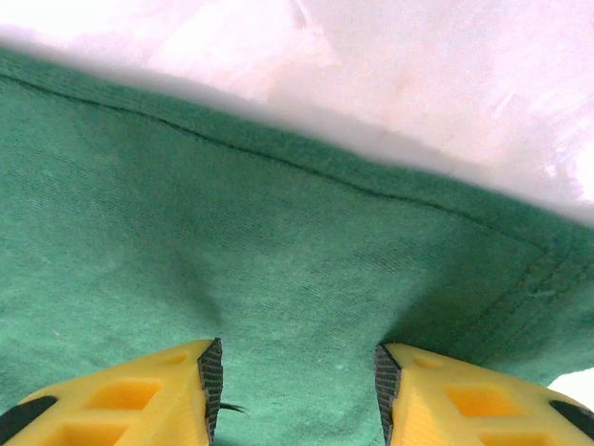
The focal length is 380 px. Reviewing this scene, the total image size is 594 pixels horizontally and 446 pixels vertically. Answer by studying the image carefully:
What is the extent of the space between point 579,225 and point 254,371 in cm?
8.7

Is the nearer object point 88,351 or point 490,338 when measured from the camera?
point 490,338

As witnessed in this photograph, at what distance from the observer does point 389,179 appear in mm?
67

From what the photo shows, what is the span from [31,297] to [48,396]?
0.204ft

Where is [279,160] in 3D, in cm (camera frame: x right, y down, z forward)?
(-0.3, -1.1, 6.9)

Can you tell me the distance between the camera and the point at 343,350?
0.313 ft

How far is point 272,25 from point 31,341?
0.431 feet

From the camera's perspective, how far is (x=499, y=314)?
79mm

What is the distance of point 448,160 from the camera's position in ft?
0.205

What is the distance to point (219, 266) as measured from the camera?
3.43 inches

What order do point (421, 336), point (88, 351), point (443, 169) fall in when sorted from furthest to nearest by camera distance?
1. point (88, 351)
2. point (421, 336)
3. point (443, 169)

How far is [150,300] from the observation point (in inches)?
3.92

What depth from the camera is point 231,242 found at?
8.2 cm

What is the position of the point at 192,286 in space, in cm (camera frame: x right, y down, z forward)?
(-2.6, 1.6, 9.3)

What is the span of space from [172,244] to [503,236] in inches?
2.71

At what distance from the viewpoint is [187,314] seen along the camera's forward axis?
10.0 cm

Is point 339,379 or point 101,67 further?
point 339,379

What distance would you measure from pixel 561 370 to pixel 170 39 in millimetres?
104

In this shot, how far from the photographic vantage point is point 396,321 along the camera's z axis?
0.086 meters

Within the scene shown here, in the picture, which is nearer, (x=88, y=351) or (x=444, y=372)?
(x=444, y=372)

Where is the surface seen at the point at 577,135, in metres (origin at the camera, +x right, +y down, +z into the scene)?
(0.042, -0.013, 0.056)

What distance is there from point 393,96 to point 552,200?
32mm

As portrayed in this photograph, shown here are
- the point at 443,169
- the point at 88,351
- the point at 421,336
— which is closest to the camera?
the point at 443,169
